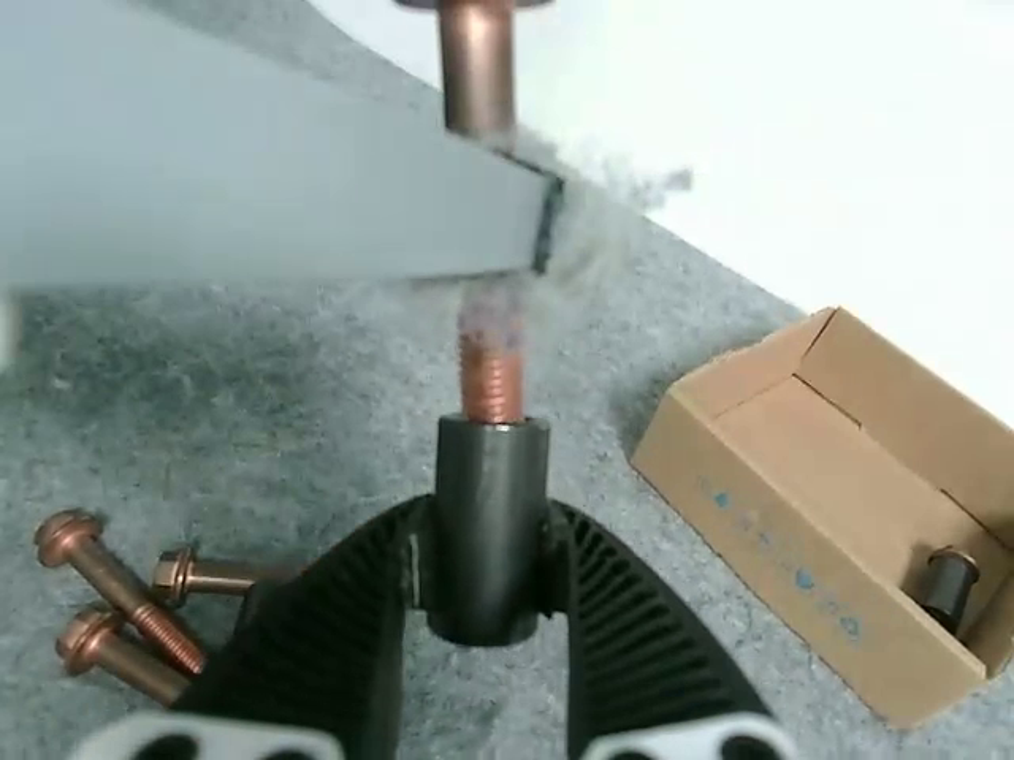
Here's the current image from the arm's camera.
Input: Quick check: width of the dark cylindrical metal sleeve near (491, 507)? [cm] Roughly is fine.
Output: 2 cm, roughly.
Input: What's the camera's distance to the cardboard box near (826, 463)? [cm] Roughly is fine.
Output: Around 37 cm.
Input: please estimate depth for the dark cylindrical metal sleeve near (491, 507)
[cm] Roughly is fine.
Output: It's 11 cm away.
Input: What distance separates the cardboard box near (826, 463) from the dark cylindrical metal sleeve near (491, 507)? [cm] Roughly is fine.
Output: Best guess: 30 cm.
